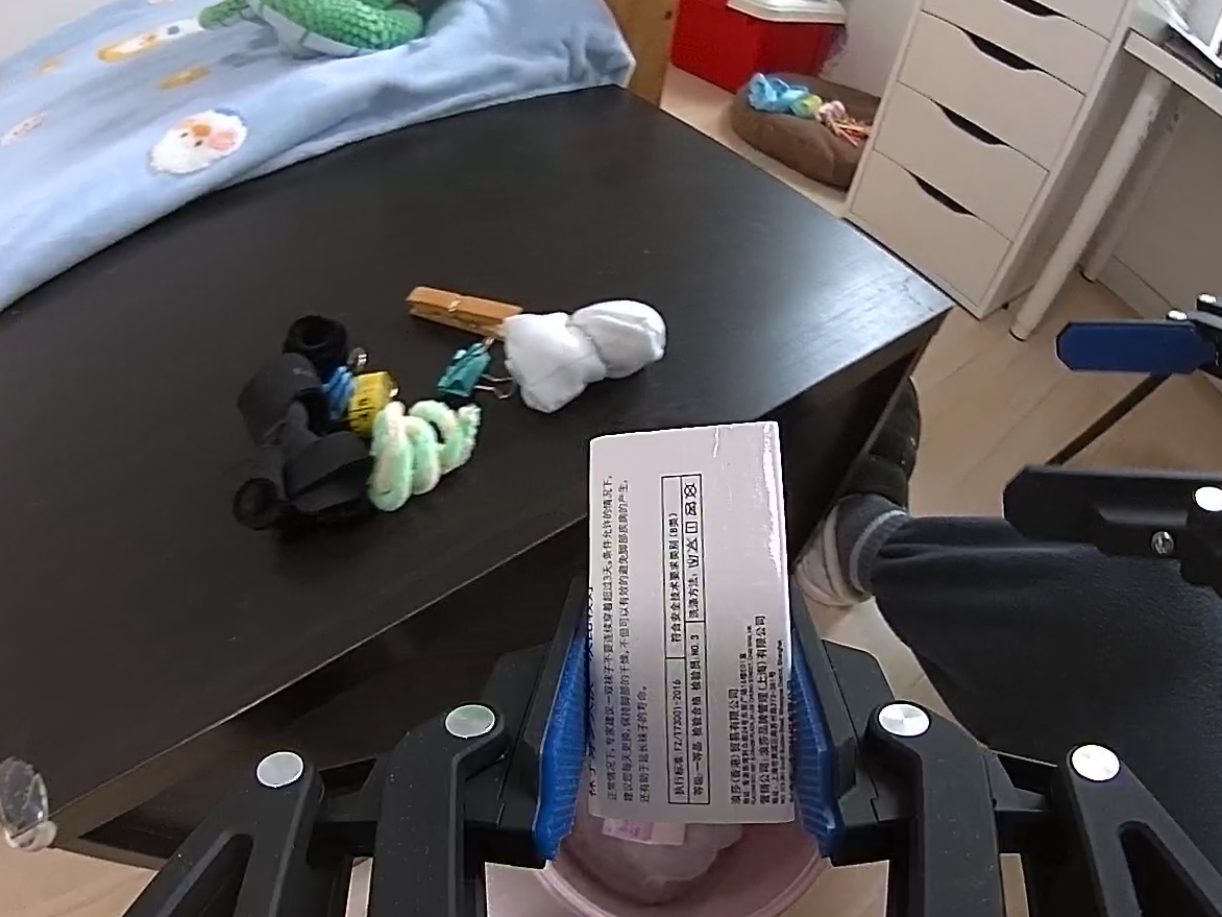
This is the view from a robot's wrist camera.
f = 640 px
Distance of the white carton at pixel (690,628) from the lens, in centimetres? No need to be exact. 10 centimetres
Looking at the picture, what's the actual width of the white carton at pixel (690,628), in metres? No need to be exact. 0.03 metres
